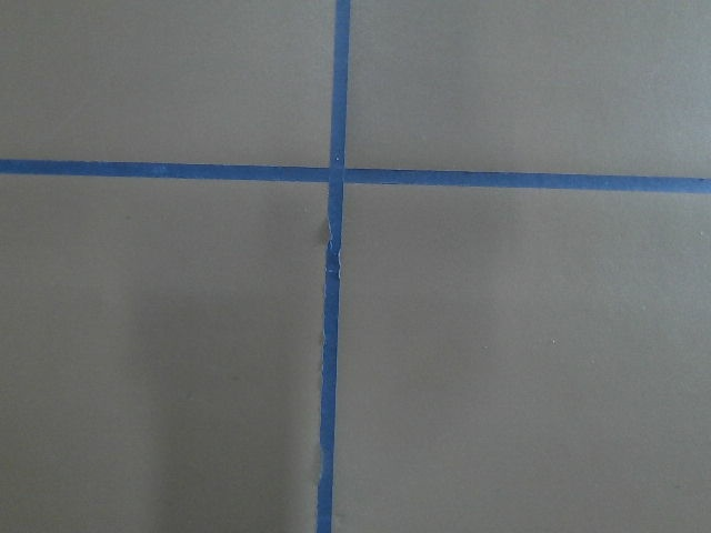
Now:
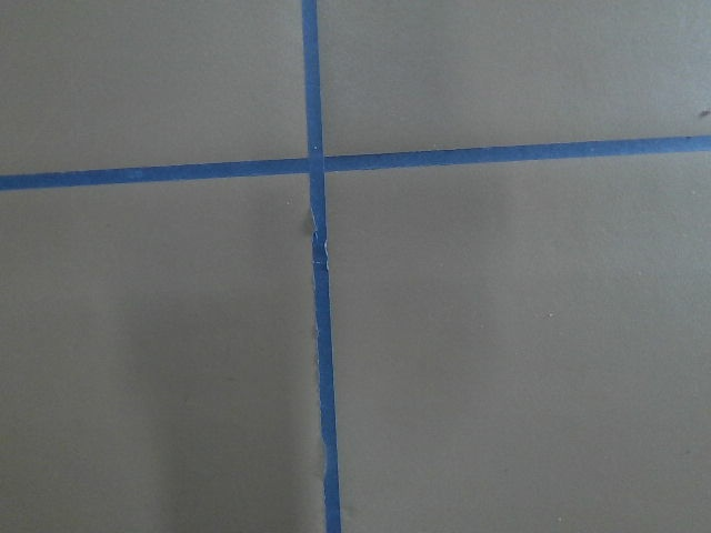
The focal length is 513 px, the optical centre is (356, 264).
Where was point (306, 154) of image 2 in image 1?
[327, 164]
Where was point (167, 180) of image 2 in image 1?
[189, 178]
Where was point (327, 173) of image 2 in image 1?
[346, 184]
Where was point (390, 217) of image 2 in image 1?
[404, 232]
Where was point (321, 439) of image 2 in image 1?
[319, 444]
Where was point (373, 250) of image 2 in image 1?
[385, 263]
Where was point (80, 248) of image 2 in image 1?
[99, 237]
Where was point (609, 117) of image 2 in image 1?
[625, 152]
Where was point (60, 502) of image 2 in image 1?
[56, 485]
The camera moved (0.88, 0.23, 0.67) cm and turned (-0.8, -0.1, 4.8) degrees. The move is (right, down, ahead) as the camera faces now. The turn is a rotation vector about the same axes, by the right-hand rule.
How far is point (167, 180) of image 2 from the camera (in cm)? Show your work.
Match in image 1: (189, 178)
Lens distortion: small
Corrected for the turn = (189, 178) rotated by (0.8, 0.1, -4.8) degrees = (183, 185)
Shift in x = 183 - 167 = 16 px
Pixels from centre = 183 - 356 = -173 px
Depth = (focal length * move right - pixels from centre * move ahead) / shift = (513 * 0.88 - (-173) * 0.67) / 16 = (451.44 - (-115.91)) / 16 = 567.35 / 16 = 35.5 cm
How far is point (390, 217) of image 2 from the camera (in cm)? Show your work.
Match in image 1: (404, 232)
Lens distortion: small
Corrected for the turn = (404, 232) rotated by (0.8, 0.1, -4.8) degrees = (402, 221)
Shift in x = 402 - 390 = 12 px
Pixels from centre = 402 - 356 = 46 px
Depth = (focal length * move right - pixels from centre * move ahead) / shift = (513 * 0.88 - 46 * 0.67) / 12 = (451.44 - 30.82) / 12 = 420.62 / 12 = 35.1 cm
